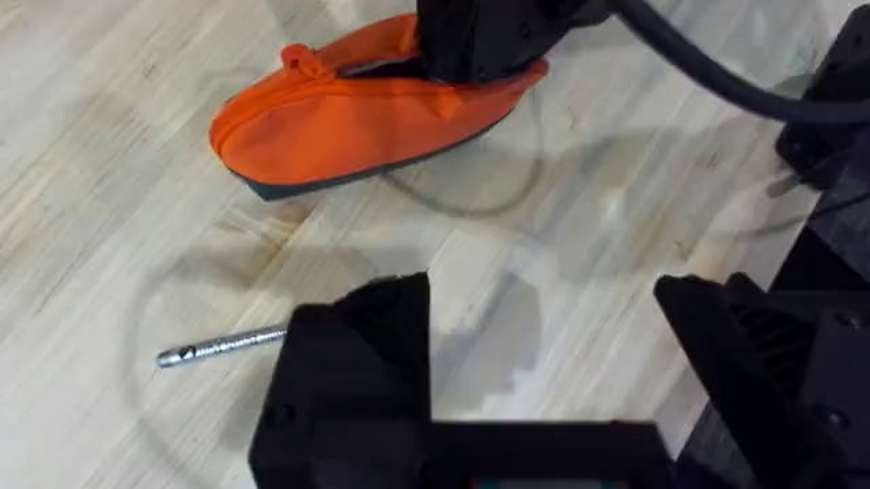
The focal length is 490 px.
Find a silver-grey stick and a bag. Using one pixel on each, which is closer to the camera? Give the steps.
Silver-grey stick: at (207, 348), depth ≈ 33.3 cm
Bag: at (345, 116), depth ≈ 28.6 cm
Compare the depths: 28.6 < 33.3
Answer: bag
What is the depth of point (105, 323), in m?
0.323
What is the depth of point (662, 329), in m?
0.421
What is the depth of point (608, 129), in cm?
42.7
